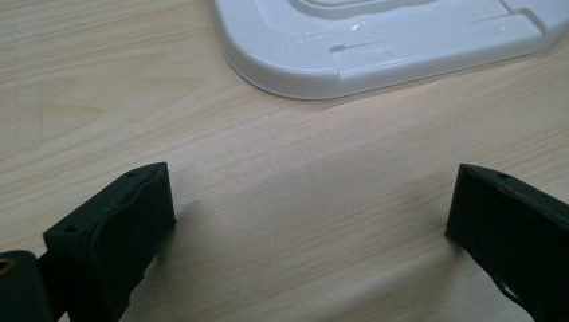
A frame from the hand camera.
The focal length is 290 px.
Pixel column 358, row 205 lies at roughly 10.1 cm from the camera.
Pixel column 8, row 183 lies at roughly 10.7 cm from the camera.
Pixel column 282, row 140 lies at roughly 11.3 cm from the camera.
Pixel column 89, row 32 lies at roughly 14.0 cm from the camera.
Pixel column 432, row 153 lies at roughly 10.9 cm from the camera.
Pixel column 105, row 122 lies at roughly 11.8 cm from the camera.
